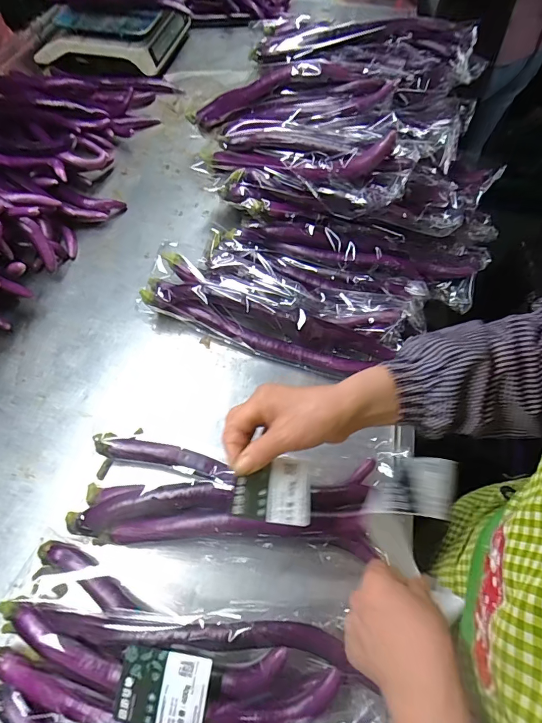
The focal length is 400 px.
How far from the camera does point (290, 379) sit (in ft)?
1.938

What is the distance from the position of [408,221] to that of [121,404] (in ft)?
1.657

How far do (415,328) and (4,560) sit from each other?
2.016ft

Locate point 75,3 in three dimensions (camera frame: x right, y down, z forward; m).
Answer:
(-0.482, -0.886, 0.956)

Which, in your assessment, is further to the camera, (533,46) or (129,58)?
(533,46)

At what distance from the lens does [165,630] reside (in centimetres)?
38.7

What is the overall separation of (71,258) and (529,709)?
779 mm

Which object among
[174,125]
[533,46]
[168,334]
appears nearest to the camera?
[168,334]

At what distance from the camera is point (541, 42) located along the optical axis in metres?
1.207

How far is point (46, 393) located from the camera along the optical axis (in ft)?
1.887

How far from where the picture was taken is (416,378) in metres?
0.356

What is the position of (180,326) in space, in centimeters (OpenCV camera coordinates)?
(-14.5, -5.8, 64.0)

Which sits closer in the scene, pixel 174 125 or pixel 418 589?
pixel 418 589

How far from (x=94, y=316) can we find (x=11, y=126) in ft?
1.681

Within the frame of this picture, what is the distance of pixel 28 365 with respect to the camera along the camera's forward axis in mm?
599

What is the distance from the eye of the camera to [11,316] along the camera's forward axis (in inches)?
25.24

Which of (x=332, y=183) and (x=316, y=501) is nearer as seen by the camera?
(x=316, y=501)

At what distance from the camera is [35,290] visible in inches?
26.01

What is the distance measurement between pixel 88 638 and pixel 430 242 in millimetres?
657

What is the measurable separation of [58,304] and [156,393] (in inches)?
9.30

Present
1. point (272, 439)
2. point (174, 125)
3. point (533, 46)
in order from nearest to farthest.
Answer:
point (272, 439) < point (174, 125) < point (533, 46)

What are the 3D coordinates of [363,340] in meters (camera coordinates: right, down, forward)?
(0.130, -0.031, 0.560)

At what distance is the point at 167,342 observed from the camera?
2.076ft
